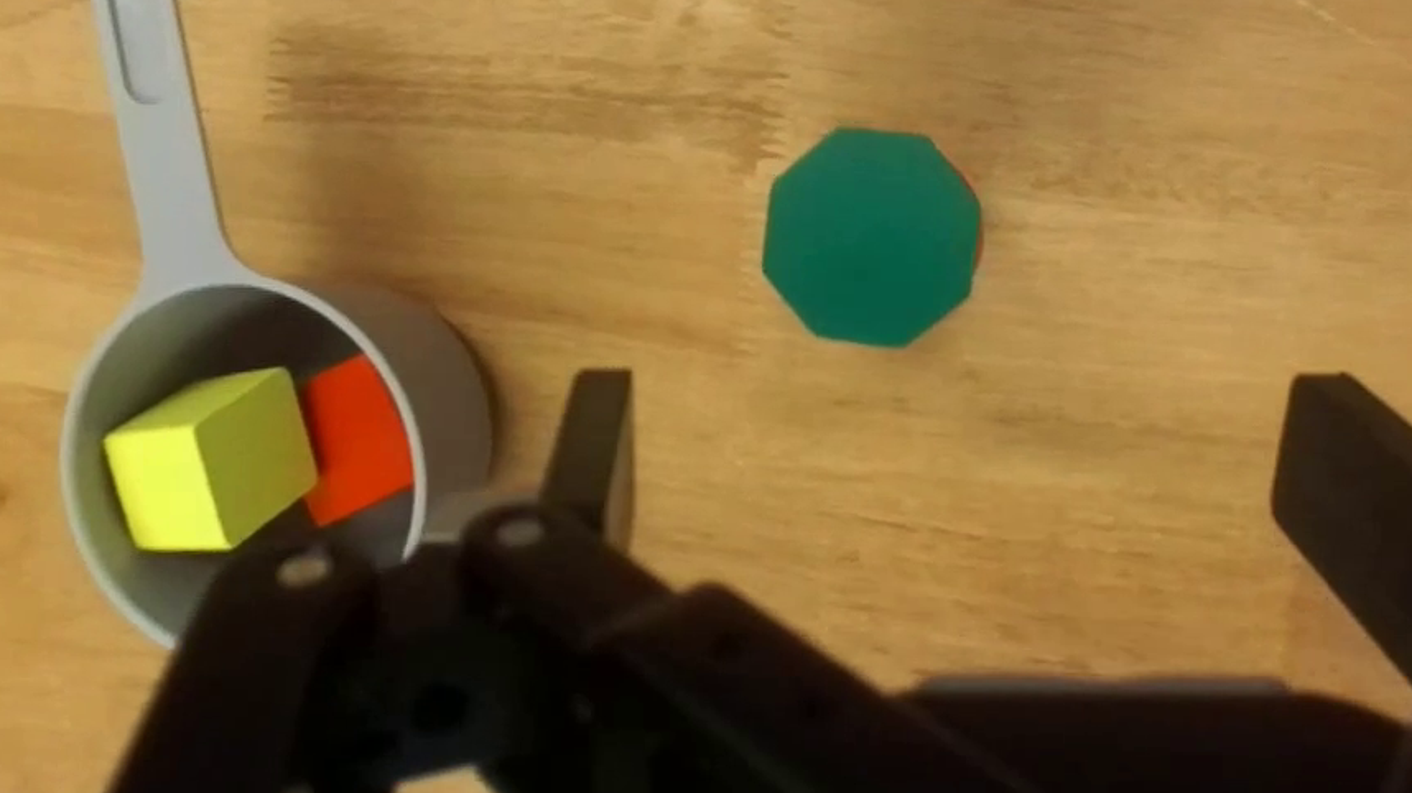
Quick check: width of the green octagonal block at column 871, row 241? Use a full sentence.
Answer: The width of the green octagonal block at column 871, row 241 is 37 mm.
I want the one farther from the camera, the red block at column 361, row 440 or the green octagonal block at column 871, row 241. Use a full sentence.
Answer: Depth comparison of the red block at column 361, row 440 and the green octagonal block at column 871, row 241: the farther is the red block.
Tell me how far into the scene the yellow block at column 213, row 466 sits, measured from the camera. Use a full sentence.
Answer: The camera depth at the yellow block at column 213, row 466 is 259 mm.
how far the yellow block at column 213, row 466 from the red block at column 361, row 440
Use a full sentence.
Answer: From the yellow block at column 213, row 466 to the red block at column 361, row 440 it is 34 mm.
